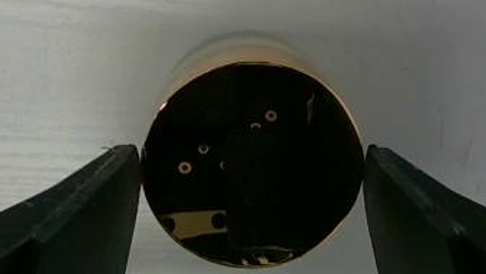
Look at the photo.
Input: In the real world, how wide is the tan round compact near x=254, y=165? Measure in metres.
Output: 0.05 m
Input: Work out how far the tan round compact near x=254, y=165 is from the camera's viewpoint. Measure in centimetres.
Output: 14 cm
